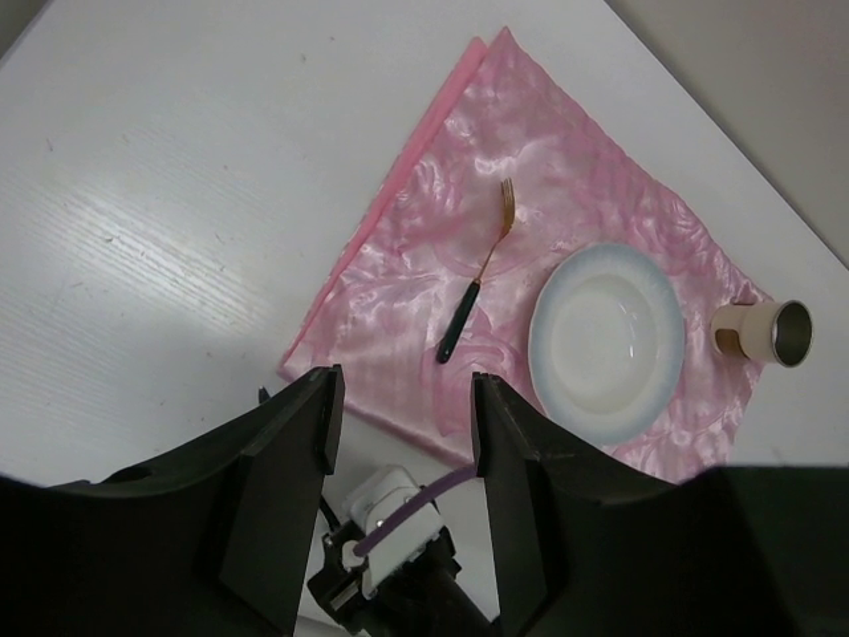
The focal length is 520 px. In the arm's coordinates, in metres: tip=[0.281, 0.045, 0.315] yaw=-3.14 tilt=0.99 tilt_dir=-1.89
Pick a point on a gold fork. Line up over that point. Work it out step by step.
Gold fork: at (508, 198)
Spot straight below the gripper: (256, 352)
Error right in the picture ≈ 0.232 m
Error up in the picture ≈ 0.151 m
Picture right, in the arm's axes = (cos(yaw), sin(yaw)) = (cos(-3.14), sin(-3.14)) = (-1.000, -0.002)
Picture up, in the arm's axes = (-sin(yaw), cos(yaw)) = (0.002, -1.000)
Move = error right × picture right + error up × picture up = 0.232 × (-1.000, -0.002) + 0.151 × (0.002, -1.000) = (-0.232, -0.151) m
New position = tip + move = (0.281, 0.045) + (-0.232, -0.151) = (0.049, -0.106) m
Length of the move = √((-0.232)² + (-0.151)²) = 0.277 m
Lined up before the move (within 0.02 m)? 0.277 ≥ 0.02, so no
